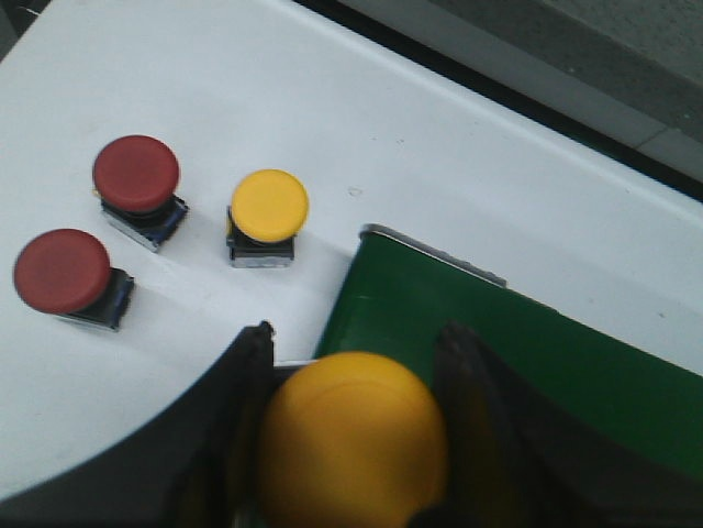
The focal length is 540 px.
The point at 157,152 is 0.075 meters above the work surface.
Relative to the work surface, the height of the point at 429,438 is 0.221 meters.
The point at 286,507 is 0.216 meters above the work surface.
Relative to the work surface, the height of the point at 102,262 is 0.073 meters.
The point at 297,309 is 0.000 meters above the work surface.
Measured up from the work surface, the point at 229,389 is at 0.228 meters.
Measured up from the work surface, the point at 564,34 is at 0.082 meters.
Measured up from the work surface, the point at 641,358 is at 0.069 meters.
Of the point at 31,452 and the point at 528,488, the point at 31,452 is lower.
